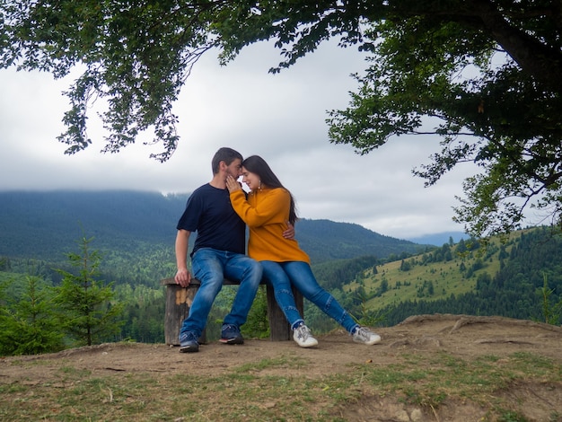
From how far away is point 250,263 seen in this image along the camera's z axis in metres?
7.39

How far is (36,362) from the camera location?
6.78 meters

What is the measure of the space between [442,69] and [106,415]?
536 inches

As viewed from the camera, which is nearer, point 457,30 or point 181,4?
point 181,4

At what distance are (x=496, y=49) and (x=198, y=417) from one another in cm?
1391

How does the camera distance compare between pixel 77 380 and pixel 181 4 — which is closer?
pixel 77 380

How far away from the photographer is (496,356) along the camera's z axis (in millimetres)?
6809

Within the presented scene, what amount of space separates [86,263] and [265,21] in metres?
10.9

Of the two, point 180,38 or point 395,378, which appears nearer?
point 395,378

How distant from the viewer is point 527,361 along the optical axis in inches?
260

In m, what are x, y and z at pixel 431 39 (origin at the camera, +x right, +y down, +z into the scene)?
(3.37, -3.85, 11.88)

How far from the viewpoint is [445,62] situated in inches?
540

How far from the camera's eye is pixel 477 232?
667 inches

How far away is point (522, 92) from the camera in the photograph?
435 inches

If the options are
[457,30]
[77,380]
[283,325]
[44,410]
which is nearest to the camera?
[44,410]

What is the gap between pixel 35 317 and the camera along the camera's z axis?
14.9 m

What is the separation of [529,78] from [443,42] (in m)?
2.47

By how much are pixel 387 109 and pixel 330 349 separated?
8.74 m

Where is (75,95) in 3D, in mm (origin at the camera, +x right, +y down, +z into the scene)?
(-3665, -2061, 9484)

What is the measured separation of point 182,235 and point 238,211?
90 centimetres

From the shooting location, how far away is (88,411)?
4398mm

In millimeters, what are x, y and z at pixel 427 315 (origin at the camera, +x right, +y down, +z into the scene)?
(3171, 2259, 11469)

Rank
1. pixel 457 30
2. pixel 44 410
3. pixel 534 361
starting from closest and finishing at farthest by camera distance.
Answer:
1. pixel 44 410
2. pixel 534 361
3. pixel 457 30
